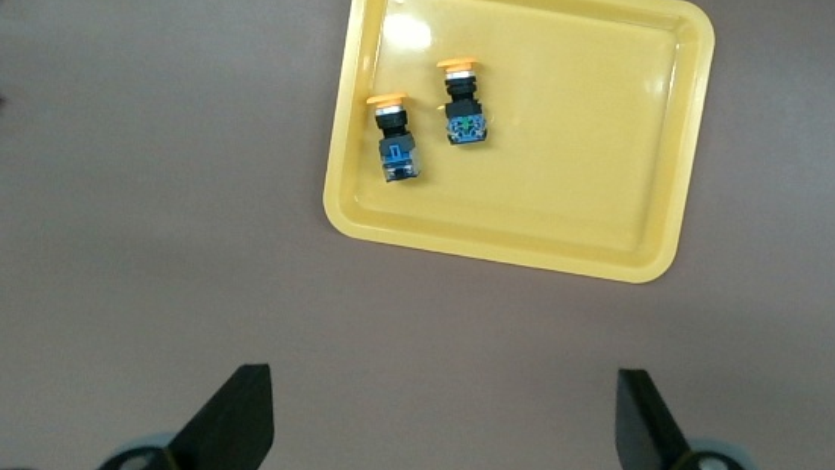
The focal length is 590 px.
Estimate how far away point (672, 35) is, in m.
0.558
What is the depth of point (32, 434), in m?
0.591
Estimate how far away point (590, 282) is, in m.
0.577
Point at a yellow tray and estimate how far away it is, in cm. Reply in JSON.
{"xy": [591, 73], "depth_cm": 56.4}
